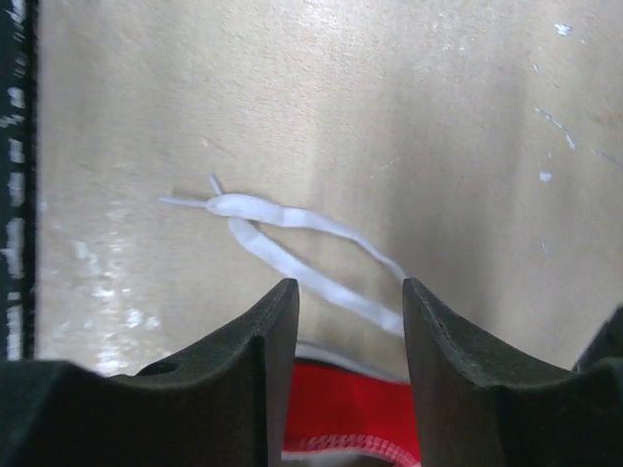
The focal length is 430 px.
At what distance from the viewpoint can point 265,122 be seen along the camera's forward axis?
0.19 metres

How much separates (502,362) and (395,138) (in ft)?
0.47

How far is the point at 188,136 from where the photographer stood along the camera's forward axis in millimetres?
191

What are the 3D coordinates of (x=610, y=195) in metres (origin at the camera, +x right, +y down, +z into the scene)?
(0.159, -0.020, 0.214)

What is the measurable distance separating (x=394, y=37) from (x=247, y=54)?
2.57 inches

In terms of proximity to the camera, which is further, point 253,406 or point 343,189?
point 343,189

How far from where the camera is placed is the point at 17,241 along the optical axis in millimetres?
190

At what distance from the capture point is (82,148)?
0.617 ft

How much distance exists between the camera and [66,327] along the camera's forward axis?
0.20 m

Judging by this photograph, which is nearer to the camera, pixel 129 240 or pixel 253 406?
pixel 253 406

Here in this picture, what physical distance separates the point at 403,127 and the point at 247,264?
9.6 cm

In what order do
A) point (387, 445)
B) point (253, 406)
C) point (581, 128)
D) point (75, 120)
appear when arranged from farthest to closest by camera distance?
1. point (581, 128)
2. point (75, 120)
3. point (387, 445)
4. point (253, 406)

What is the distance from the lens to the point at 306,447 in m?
0.15

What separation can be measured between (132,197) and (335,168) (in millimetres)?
89

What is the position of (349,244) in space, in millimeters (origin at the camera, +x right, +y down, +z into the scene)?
(19, 5, 205)

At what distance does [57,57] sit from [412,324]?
0.567 feet

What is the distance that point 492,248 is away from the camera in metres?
0.21

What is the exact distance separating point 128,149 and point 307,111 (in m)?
0.08

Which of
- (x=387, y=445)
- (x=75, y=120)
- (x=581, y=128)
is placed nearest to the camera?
(x=387, y=445)

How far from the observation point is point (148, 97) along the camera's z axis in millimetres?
187

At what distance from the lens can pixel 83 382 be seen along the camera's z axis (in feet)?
0.12

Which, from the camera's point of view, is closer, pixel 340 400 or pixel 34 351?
pixel 340 400

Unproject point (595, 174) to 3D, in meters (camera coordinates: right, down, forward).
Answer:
(0.148, -0.031, 0.211)
